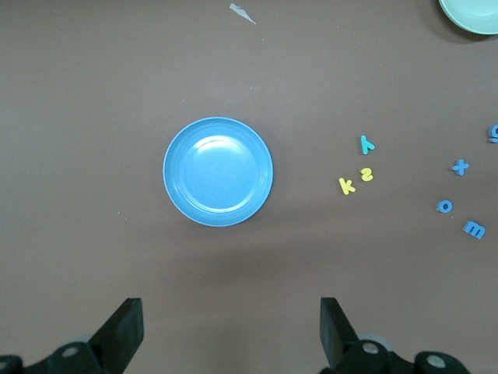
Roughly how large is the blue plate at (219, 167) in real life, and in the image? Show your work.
Physical span ≈ 19.7 cm
Edges: (218, 117), (218, 226)
Apparent span = 226 - 117 = 109 px
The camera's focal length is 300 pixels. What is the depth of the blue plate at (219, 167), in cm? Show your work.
Distance from the camera = focal length × physical span / apparent span = 300 × 19.7 / 109 = 54.2 cm
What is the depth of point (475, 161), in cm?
56.6
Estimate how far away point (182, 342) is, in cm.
61.4
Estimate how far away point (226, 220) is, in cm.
56.0
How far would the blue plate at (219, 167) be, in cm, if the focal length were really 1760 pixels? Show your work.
Distance from the camera = focal length × physical span / apparent span = 1760 × 19.7 / 109 = 318.1 cm
